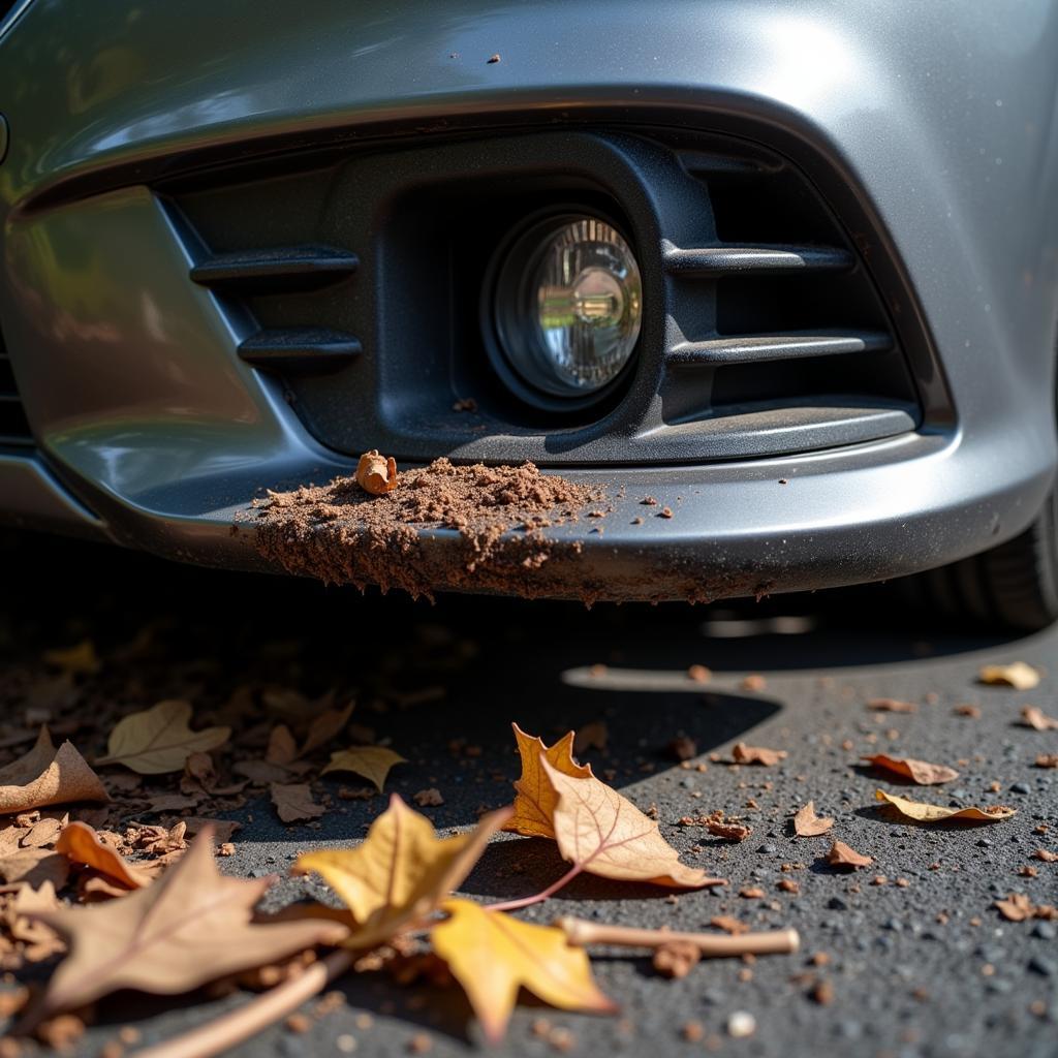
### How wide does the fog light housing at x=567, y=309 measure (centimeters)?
9 centimeters.

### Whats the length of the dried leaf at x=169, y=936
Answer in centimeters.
12 centimeters.

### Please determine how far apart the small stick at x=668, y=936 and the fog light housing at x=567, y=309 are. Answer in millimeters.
314 millimeters.

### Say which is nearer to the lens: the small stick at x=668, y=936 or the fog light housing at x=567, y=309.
The small stick.

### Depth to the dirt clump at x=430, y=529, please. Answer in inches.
30 inches.

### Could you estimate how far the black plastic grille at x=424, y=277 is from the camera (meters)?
0.85 meters.

